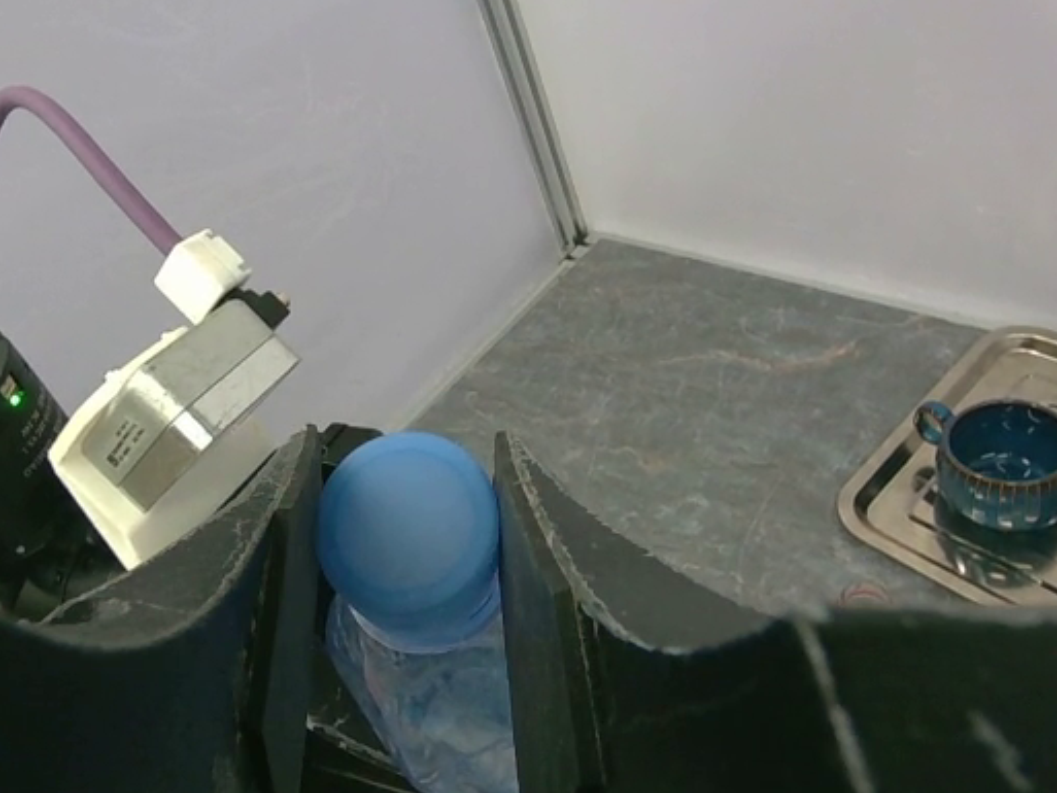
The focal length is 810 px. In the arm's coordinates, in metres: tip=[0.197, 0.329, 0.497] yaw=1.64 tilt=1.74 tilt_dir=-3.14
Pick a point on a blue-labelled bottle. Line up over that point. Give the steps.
Blue-labelled bottle: at (411, 515)
Going straight down, the gripper lands: below the picture
Offset right in the picture ≈ 0.004 m
Offset up in the picture ≈ -0.020 m (as if seen from straight overhead; perspective puts the point's pixel above the landing spot)
Picture right, in the arm's axes = (cos(yaw), sin(yaw)) = (cos(1.64), sin(1.64)) = (-0.069, 0.998)
Picture up, in the arm's axes = (-sin(yaw), cos(yaw)) = (-0.998, -0.069)
Move = offset right × picture right + offset up × picture up = 0.004 × (-0.069, 0.998) + (-0.020) × (-0.998, -0.069) = (0.020, 0.005) m
New position = tip + move = (0.197, 0.329) + (0.020, 0.005) = (0.217, 0.334) m
Distance to move = √(0.020² + 0.005²) = 0.021 m
Lined up to begin with (within 0.02 m)? 0.021 ≥ 0.02, so no
